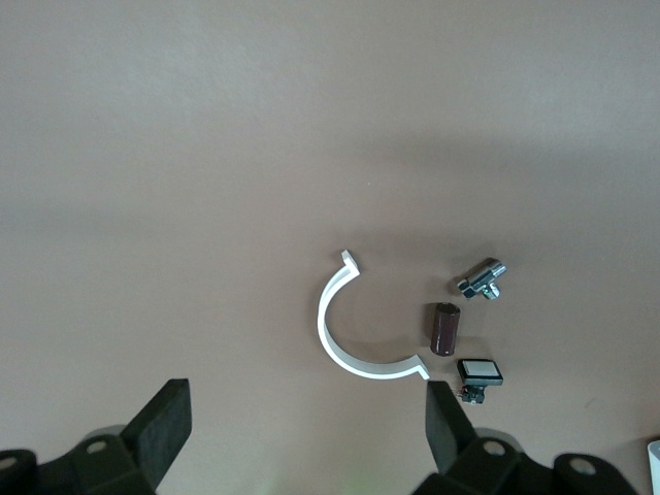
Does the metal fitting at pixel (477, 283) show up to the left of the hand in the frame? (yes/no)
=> No.
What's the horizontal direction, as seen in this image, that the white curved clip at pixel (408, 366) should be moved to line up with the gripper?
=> left
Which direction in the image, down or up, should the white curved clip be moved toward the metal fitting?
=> up
